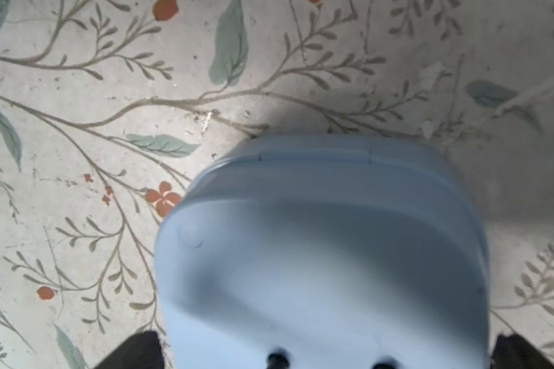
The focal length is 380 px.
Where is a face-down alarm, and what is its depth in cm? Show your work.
Position in the image: (326, 263)
Opposite edges: (159, 294), (489, 314)
Size in the image = √((489 − 159)² + (314 − 294)²) = 331 px
True size ≈ 8.7 cm
Distance from the camera = focal length × true size / size in the image = 380 × 8.7 / 331 = 10.0 cm
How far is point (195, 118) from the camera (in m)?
0.134
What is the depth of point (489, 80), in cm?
10.9
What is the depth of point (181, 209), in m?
0.098
